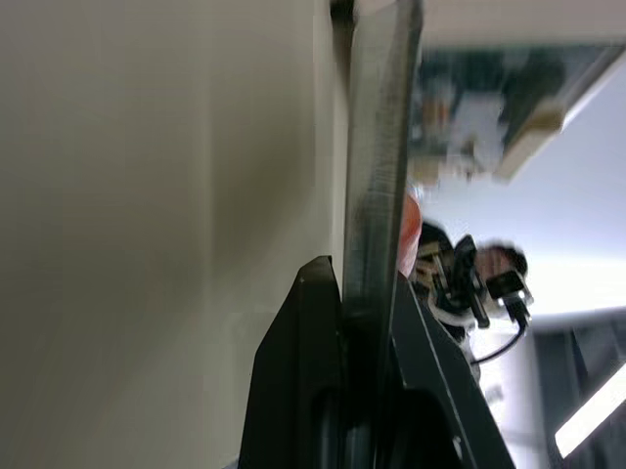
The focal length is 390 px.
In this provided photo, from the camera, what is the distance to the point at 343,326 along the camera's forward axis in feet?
0.21

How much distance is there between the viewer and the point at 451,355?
2.56 inches

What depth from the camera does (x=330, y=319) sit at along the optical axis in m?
0.07

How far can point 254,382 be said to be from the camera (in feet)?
0.20
